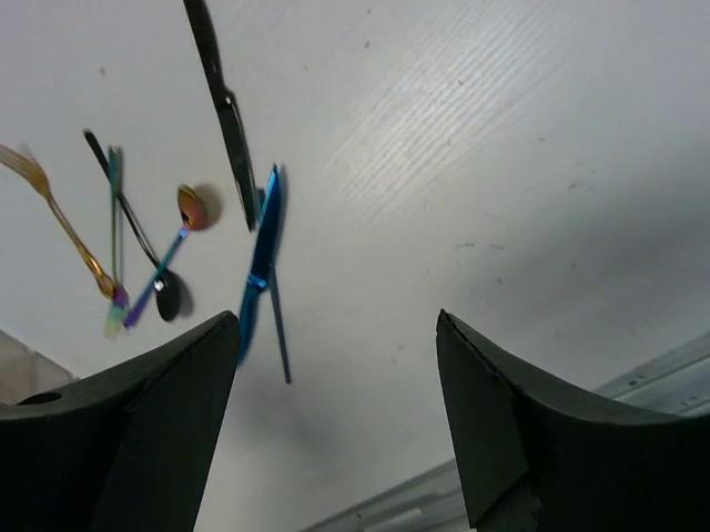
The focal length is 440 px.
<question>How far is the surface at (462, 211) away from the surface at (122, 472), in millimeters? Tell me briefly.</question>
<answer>283 mm</answer>
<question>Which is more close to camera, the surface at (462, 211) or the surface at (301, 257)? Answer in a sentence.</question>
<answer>The surface at (462, 211) sits closer.</answer>
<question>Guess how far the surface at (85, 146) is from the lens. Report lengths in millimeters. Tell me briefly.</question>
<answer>442 mm.</answer>
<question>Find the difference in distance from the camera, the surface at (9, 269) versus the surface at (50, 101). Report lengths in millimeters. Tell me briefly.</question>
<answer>107 mm, approximately.</answer>
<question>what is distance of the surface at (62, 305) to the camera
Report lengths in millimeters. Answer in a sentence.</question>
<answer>That's 529 mm.</answer>
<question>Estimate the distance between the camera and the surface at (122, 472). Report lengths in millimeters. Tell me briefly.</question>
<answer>Somewhere near 75 mm.</answer>
